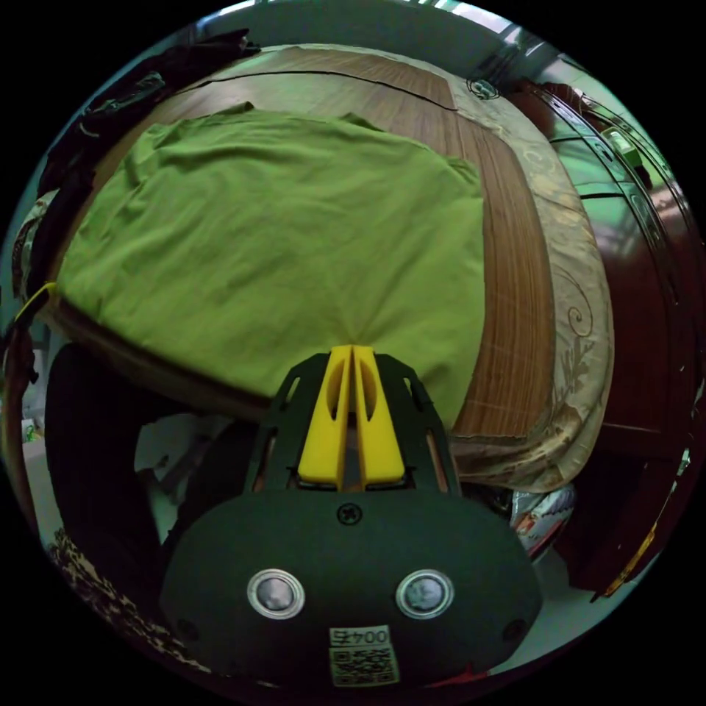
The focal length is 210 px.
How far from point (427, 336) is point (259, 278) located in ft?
0.60

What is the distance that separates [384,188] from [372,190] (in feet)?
0.06

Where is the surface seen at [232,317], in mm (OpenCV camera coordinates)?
(-123, -42, 179)

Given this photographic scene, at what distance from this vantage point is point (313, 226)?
7.73 inches

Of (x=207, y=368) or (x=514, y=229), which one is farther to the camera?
(x=514, y=229)

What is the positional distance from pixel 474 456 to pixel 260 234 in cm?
42.6

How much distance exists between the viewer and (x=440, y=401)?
0.21 meters

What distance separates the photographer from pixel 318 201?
7.71 inches

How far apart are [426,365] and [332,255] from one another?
0.15 meters

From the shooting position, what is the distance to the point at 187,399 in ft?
0.60

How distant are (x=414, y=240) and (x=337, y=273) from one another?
10.6 cm

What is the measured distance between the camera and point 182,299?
169 millimetres

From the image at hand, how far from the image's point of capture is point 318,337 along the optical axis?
19.5cm

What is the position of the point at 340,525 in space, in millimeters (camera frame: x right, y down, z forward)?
(-4, 42, 43)

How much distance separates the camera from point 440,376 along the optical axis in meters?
0.20

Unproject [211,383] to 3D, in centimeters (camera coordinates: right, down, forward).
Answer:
(-14.7, 2.3, 17.7)

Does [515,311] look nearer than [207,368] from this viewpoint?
No

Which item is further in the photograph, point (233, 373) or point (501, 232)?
point (501, 232)

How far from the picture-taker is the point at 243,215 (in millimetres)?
183

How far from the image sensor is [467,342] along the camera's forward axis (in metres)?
0.21

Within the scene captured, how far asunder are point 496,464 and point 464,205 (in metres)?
0.44
